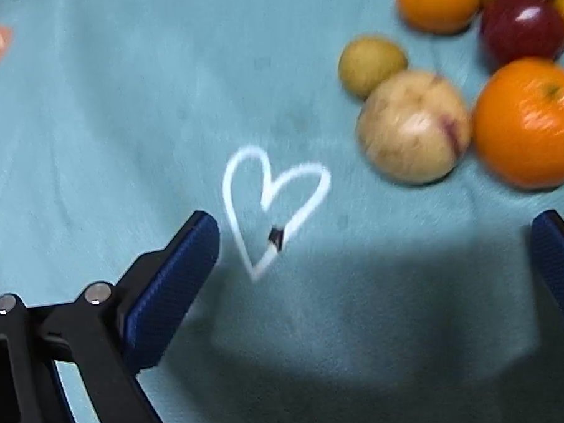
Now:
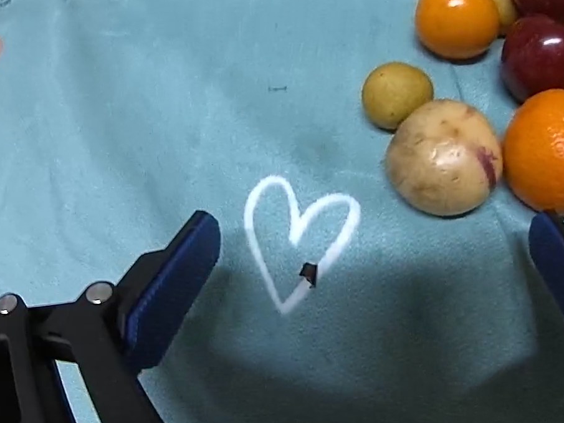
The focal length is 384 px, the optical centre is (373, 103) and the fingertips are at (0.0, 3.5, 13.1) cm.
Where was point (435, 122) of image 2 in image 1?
[400, 89]
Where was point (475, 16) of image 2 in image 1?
out of view
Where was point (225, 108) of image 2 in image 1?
[213, 85]
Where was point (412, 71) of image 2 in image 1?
[387, 43]
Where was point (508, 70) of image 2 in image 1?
[485, 42]
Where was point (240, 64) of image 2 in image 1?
[229, 44]
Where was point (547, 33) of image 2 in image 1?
[521, 5]
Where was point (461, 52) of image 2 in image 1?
[442, 26]
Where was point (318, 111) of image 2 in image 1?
[298, 85]
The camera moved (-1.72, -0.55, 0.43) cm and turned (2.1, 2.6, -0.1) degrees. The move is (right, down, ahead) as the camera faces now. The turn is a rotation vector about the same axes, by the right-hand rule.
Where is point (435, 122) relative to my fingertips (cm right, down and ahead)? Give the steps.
Same point in image 1: (400, 89)
Lens distortion: small
With the camera's turn undone = (400, 89) rotated by (-2.1, -2.6, 0.1) degrees = (383, 103)
Disparity in x = 383 − 435 = -52 px
Pixels from centre = 383 − 373 = 10 px
Depth = (focal length × move right − pixels from centre × move ahead) ÷ disparity = (384 × (-1.72) − 10 × 0.43) ÷ (-52) = (-660.48 − 4.3) ÷ (-52) = -664.78 ÷ (-52) = 12.8 cm
Right of the camera = (x − centre x) × depth ÷ focal length = (435 − 373) × 12.8 ÷ 384 = 2.1 cm
Down from the camera = (y − centre y) × depth ÷ focal length = (122 − 103) × 12.8 ÷ 384 = 0.6 cm
Offset = (right, down, depth) − fingertips = (2.1, 0.6, 12.8) − (0.0, 3.5, 13.1) = (2.1, -2.9, -0.3) cm
Would closing now pinch that exact spot? no
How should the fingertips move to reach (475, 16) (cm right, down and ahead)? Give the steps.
Same point in image 1: out of view, so can't triangulate
Depth ≈ 16.0 cm
Right of the camera ≈ 4.5 cm
Down from the camera ≈ -3.8 cm
Offset = (right, down, depth) − fingertips = (4.5, -3.8, 16.0) − (0.0, 3.5, 13.1) = (4.5, -7.3, 2.9) cm
Would closing now pinch that exact spot? no
